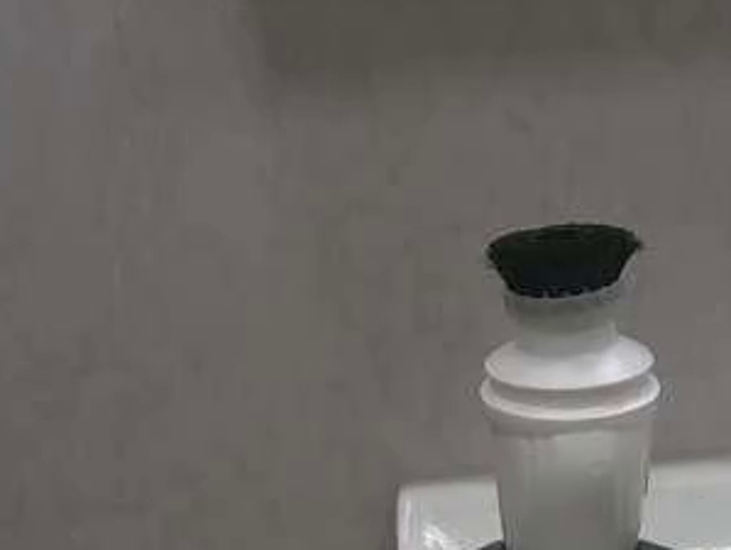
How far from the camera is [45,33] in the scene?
0.575 m

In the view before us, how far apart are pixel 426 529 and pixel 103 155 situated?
282 mm

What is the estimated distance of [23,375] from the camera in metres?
0.610

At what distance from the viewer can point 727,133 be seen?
541mm

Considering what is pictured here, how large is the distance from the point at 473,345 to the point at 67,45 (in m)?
0.281

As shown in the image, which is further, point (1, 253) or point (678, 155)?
point (1, 253)

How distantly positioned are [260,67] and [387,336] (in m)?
0.168

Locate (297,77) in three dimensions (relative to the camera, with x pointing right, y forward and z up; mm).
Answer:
(-36, 563, 110)

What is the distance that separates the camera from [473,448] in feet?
1.920

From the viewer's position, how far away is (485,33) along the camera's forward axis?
0.547 metres

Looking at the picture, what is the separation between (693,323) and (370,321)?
194 millimetres

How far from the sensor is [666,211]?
0.551 meters

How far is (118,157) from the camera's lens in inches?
22.90

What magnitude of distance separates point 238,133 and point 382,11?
10.6cm

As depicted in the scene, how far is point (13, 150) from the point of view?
588 mm

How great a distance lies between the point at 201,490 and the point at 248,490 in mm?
28

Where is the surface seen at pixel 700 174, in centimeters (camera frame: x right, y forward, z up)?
(19.5, 54.6, 5.9)

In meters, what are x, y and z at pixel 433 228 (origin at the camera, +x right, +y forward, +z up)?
(0.041, 0.567, 0.027)

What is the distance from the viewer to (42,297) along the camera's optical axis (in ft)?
1.968
